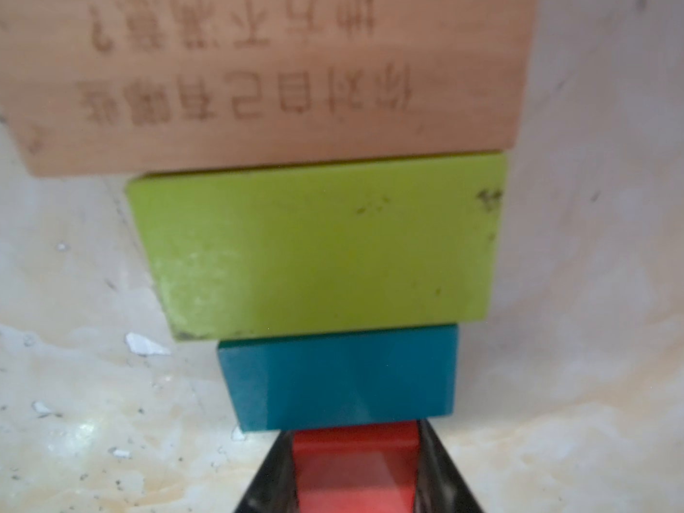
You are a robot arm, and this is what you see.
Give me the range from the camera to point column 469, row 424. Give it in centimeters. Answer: around 9.5 cm
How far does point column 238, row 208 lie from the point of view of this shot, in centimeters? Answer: around 5.3 cm
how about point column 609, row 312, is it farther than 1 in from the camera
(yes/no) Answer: yes
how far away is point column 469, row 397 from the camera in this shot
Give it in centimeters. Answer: around 9.0 cm
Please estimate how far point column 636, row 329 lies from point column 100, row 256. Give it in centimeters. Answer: around 13.0 cm
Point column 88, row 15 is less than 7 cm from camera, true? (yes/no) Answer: yes
